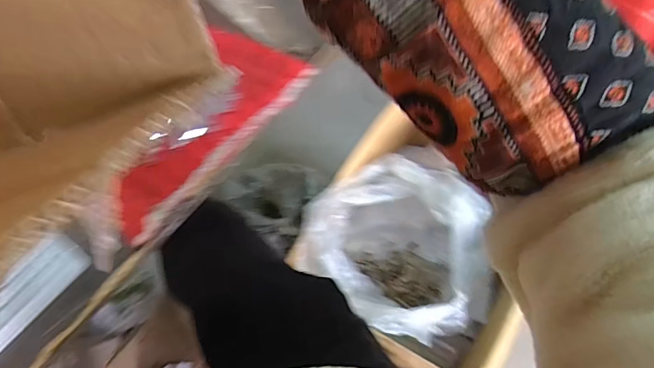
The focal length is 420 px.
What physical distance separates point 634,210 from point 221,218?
47.4 centimetres

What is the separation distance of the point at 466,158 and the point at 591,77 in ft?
0.218

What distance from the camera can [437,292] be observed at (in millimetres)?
788

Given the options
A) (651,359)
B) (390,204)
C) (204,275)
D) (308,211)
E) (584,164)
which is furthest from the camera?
(390,204)

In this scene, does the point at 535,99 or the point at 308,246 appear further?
the point at 308,246

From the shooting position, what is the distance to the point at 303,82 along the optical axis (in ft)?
1.760

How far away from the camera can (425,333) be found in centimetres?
53.2

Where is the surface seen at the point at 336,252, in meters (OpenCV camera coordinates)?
(0.014, 0.099, 0.600)

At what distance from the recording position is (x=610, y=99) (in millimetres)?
190

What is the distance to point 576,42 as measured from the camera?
184 millimetres

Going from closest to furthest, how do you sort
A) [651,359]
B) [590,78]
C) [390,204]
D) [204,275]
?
[651,359], [590,78], [204,275], [390,204]

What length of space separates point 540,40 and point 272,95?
1.294ft

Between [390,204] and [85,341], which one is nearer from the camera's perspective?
[390,204]

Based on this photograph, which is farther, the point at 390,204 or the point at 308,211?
the point at 390,204

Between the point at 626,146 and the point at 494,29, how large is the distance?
8.5 cm

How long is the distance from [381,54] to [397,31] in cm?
1.4

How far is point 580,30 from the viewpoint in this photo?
18.3cm

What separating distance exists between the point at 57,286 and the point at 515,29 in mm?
455

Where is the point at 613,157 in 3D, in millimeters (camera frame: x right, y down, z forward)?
(135, -13, 195)

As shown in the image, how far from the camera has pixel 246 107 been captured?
0.530 metres

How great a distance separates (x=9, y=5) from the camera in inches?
8.39

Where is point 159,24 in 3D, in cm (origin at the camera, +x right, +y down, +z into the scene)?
(-8.3, -7.9, 20.6)

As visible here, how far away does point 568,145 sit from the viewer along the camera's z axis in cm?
19.5
